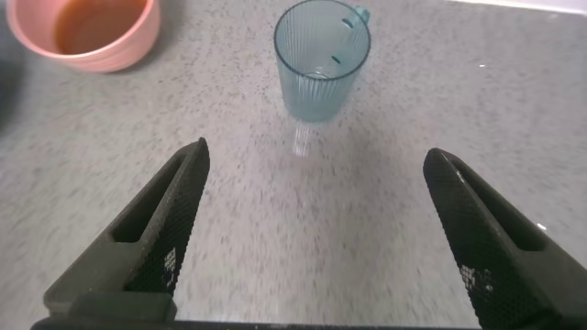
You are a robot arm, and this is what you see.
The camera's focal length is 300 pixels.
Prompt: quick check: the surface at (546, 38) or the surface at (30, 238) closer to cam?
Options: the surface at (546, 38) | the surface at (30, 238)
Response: the surface at (30, 238)

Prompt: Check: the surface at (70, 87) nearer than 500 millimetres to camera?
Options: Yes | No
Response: Yes

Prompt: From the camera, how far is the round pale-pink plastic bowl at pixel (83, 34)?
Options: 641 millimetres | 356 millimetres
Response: 356 millimetres

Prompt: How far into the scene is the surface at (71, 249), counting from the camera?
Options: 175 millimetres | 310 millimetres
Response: 310 millimetres

